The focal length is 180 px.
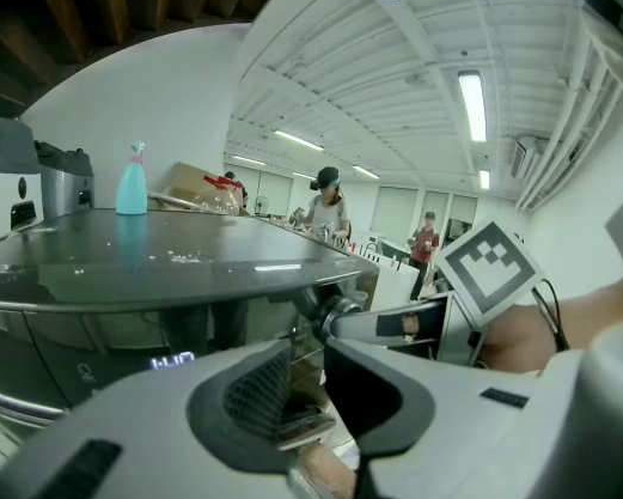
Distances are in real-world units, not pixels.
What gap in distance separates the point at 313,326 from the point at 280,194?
5.83 meters

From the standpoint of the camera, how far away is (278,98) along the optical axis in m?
2.40

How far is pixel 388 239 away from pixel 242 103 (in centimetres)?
497.5

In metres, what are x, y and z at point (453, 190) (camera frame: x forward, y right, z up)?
(4.387, 4.164, 1.726)

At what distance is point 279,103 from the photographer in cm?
254.4

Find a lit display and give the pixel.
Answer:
(171,364)

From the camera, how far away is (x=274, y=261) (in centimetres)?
20.8

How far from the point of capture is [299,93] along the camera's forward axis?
2073mm

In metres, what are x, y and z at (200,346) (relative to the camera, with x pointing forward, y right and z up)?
(0.109, -0.080, -0.070)

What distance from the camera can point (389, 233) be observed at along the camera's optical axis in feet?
17.00

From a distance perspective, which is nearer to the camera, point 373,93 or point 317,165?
point 373,93

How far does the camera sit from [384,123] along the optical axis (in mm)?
2619

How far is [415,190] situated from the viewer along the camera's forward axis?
4.77 m

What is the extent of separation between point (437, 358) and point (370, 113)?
332.3cm

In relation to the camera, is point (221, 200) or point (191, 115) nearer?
point (221, 200)

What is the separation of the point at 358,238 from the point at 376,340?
547.4 centimetres

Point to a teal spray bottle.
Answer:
[132, 182]

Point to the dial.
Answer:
(341, 309)

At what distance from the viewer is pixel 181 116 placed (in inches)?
39.08

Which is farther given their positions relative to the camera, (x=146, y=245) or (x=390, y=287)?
(x=390, y=287)
